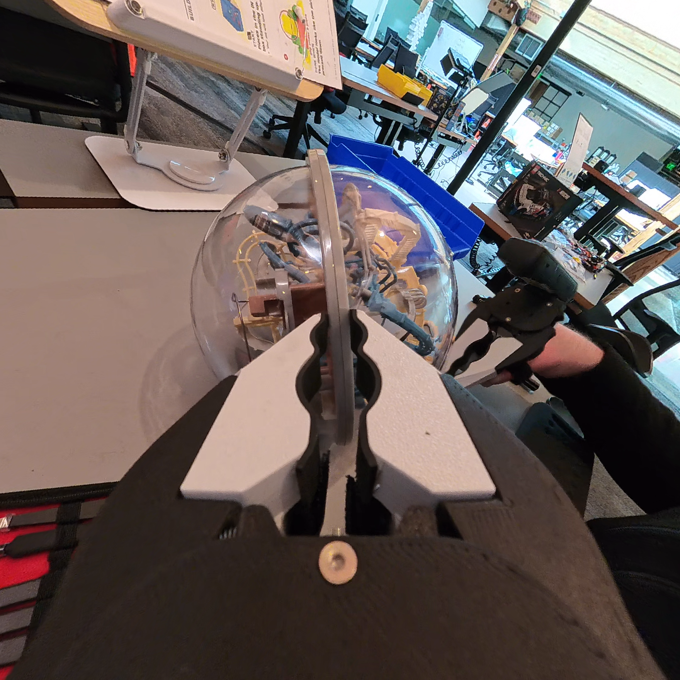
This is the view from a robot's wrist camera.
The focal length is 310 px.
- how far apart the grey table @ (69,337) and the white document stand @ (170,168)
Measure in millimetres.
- 315 millimetres
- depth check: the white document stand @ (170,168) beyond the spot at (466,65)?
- nope
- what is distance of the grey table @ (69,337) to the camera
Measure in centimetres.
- 25.1 centimetres
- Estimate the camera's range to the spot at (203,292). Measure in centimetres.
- 18.2 centimetres
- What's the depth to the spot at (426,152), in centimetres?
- 421.4 centimetres
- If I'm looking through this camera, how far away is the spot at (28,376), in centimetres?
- 22.2 centimetres
